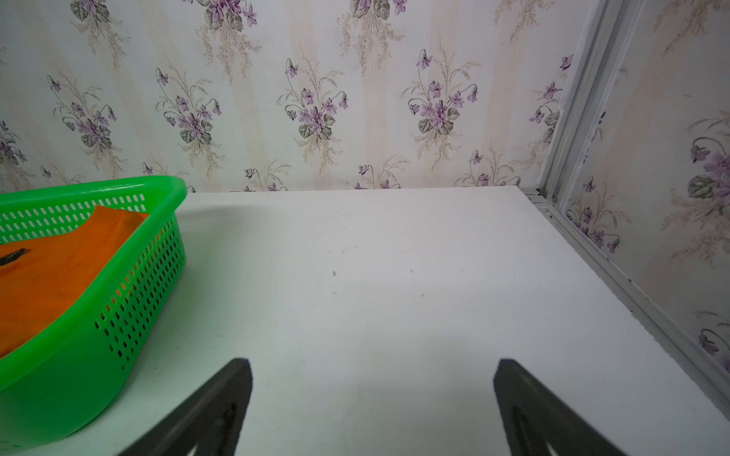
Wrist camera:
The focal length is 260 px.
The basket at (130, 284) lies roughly 0.230 m from the fingertips.
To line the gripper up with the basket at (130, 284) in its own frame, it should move 0.199 m to the left and 0.047 m down.
